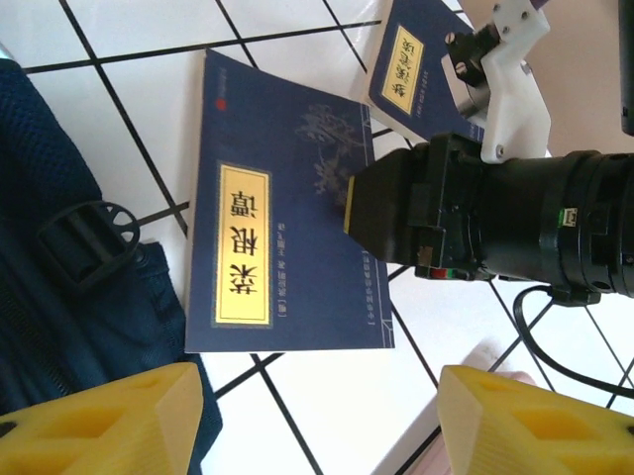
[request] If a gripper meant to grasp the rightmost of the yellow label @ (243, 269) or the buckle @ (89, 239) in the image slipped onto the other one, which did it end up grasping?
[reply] the buckle
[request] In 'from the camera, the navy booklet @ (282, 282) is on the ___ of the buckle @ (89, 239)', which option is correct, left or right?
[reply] right
